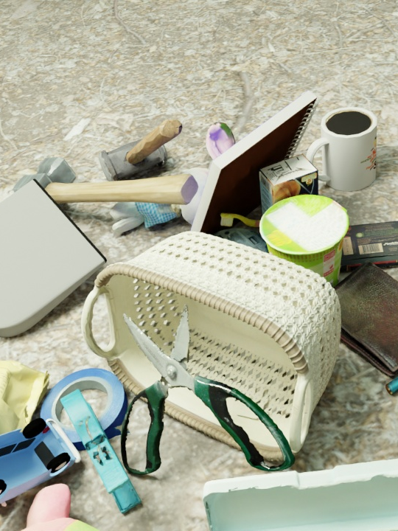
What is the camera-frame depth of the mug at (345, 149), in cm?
93.2
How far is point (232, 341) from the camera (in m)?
0.605
